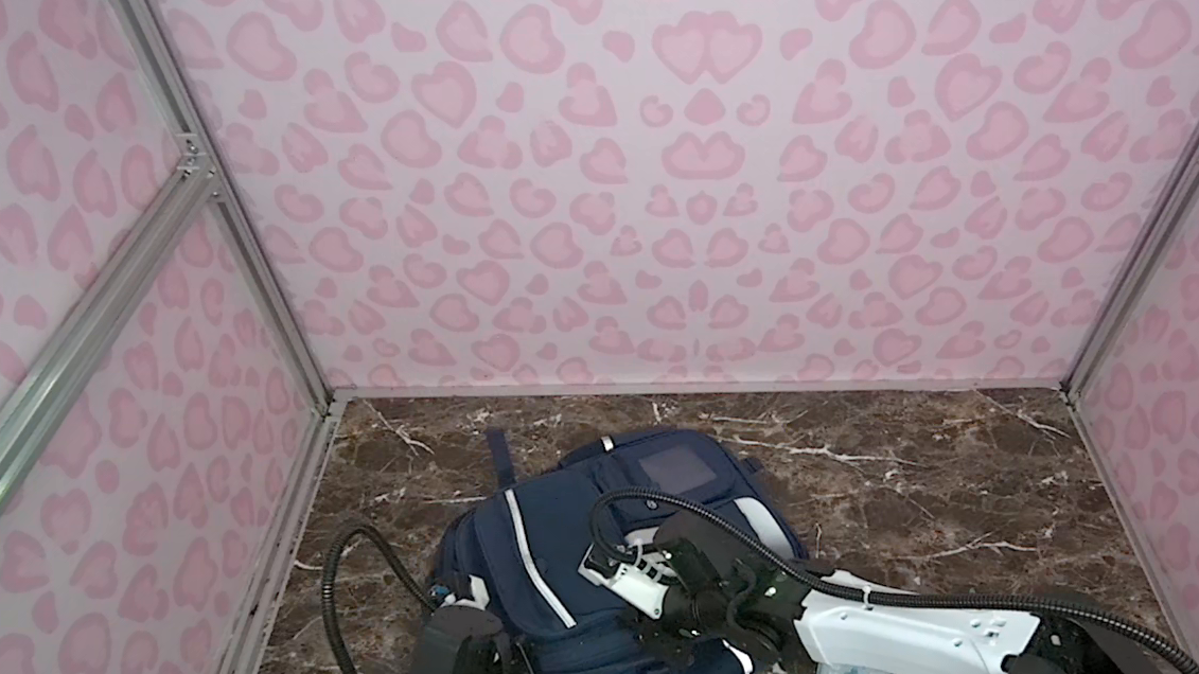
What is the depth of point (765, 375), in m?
1.253
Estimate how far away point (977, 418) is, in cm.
119.3
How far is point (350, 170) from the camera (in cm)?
99.2
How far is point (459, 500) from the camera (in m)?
1.103
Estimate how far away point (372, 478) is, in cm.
113.1
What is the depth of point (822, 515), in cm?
108.1
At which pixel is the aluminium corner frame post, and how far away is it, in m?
(156, 34), 0.838 m
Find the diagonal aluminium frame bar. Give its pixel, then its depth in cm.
(22, 409), 67.4 cm
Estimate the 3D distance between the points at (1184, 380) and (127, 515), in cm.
128.4
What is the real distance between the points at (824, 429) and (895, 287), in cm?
22.7
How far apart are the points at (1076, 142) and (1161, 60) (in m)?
0.112
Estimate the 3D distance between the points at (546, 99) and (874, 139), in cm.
39.9
